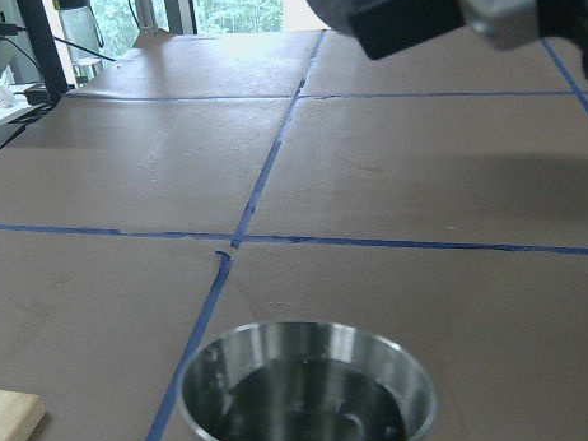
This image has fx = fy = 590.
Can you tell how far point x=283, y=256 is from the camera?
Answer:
22.1in.
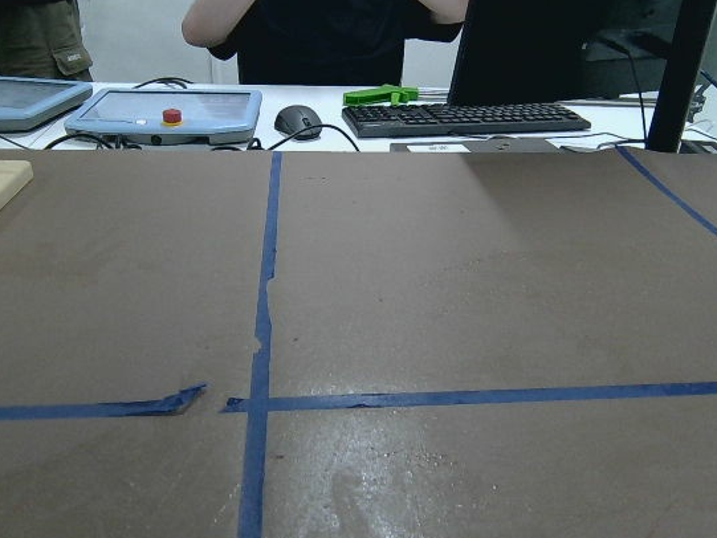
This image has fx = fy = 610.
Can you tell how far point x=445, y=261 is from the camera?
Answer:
19.1in.
